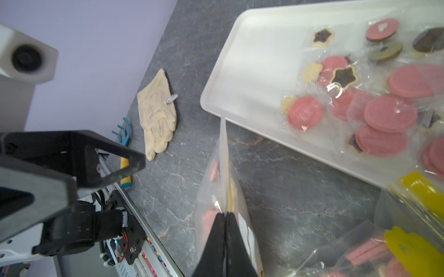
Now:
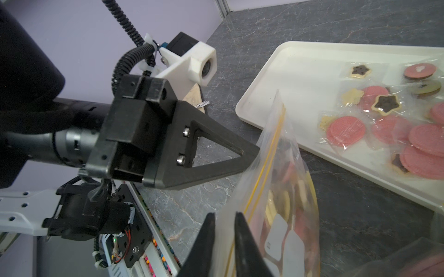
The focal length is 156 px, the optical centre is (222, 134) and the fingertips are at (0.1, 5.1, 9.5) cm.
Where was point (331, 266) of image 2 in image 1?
[293, 248]
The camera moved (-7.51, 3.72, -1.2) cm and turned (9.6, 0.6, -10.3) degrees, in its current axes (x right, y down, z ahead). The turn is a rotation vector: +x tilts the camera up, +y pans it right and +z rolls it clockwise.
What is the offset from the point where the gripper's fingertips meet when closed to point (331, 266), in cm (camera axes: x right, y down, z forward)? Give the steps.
Same point in image 1: (293, 248)
Lens distortion: small
With the camera's turn undone = (293, 248) rotated by (-9.6, -0.6, 10.3) degrees = (275, 307)
Shift in x = 275 - 331 = -56 px
Pixels from centre = 275 - 222 = 53 px
Depth = (focal length * move right - pixels from centre * move ahead) / shift = (156 * (-7.51) - 53 * (-1.2)) / (-56) = (-1171.56 - (-63.6)) / (-56) = -1107.96 / (-56) = 19.8 cm
Right of the camera ≈ 13.8 cm
Down from the camera ≈ 15.8 cm
Offset = (right, down, depth) - fingertips = (13.8, 15.8, 19.8) - (0.1, 5.1, 9.5) = (13.7, 10.7, 10.3) cm
Between the fingers? no
